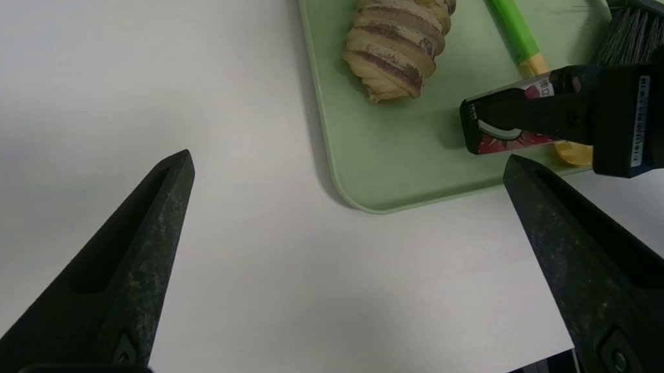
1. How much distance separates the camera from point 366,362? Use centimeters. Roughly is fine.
Maybe 29 cm.
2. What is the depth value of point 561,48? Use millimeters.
About 362 mm from the camera.
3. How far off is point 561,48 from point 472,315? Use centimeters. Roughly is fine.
Straight line: 24 cm.
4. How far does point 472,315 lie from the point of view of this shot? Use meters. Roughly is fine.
The depth is 0.32 m.
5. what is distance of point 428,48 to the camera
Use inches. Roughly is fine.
The camera is 11 in from point 428,48.
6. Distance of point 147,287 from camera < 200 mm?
yes
